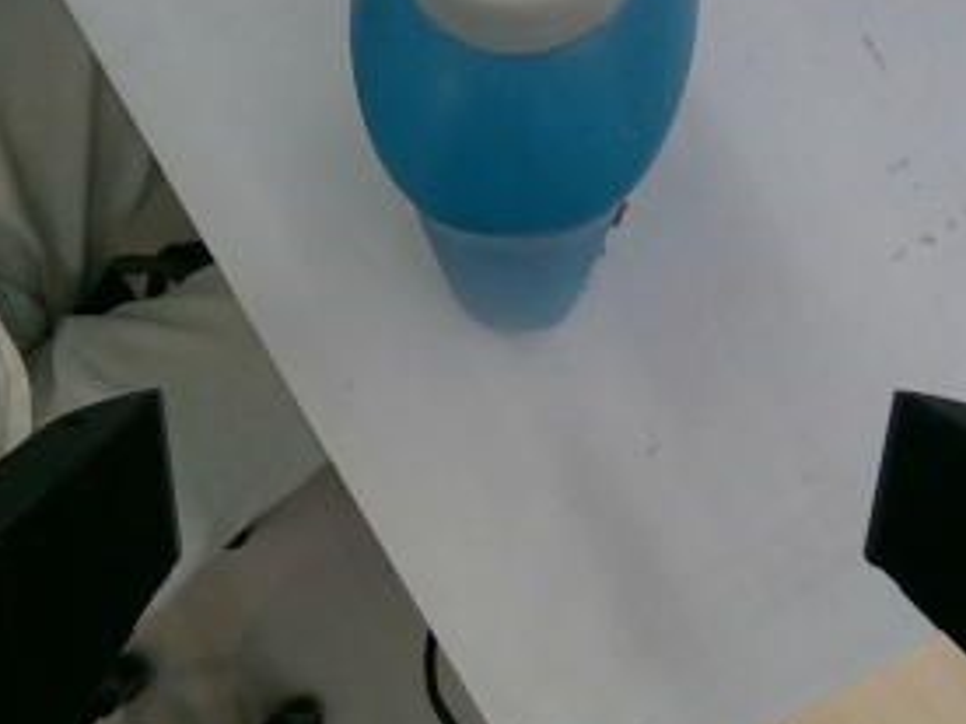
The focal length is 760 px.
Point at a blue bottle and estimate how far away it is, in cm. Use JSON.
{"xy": [519, 54], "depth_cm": 9.9}
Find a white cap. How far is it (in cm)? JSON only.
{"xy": [516, 5], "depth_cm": 8.8}
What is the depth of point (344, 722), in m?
0.941
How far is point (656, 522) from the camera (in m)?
0.267
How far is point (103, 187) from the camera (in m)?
0.481
